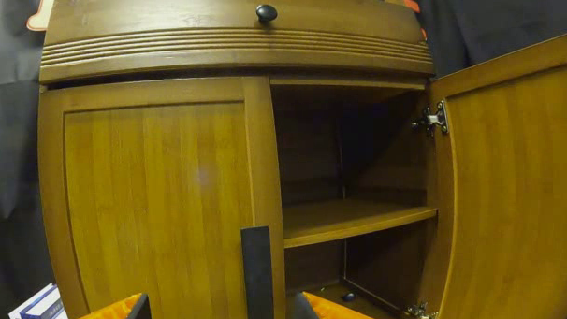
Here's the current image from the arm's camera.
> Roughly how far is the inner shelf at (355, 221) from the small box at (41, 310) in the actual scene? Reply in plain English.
Around 46.9 cm, point to point.
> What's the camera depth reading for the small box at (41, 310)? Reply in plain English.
The camera is 25.6 cm from the small box at (41, 310).
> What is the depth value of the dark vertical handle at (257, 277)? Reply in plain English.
Close to 29.6 cm.
